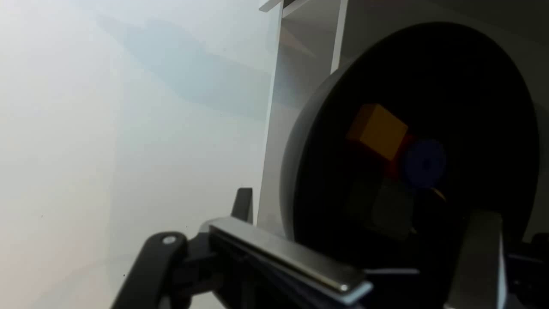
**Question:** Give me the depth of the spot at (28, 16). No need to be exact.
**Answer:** roughly 29 cm

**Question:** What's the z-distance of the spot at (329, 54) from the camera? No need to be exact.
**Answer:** roughly 34 cm

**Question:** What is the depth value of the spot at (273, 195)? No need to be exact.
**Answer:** roughly 37 cm

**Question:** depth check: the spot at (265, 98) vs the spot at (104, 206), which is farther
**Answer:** the spot at (265, 98)

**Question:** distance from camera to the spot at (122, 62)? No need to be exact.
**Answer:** roughly 32 cm

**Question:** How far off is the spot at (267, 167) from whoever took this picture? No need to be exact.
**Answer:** roughly 35 cm

